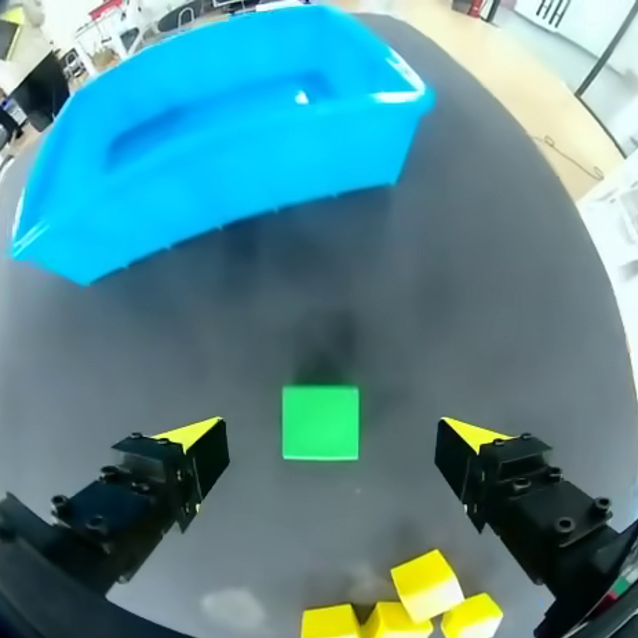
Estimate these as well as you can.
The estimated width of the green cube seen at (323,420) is 1.2 inches.
